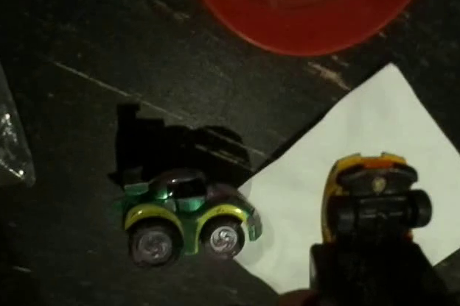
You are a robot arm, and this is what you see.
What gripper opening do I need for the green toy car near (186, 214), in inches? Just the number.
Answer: 2.0
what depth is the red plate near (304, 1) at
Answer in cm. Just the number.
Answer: 28.9
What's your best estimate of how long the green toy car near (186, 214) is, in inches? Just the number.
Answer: 3.0
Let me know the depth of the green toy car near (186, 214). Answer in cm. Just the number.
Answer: 31.0
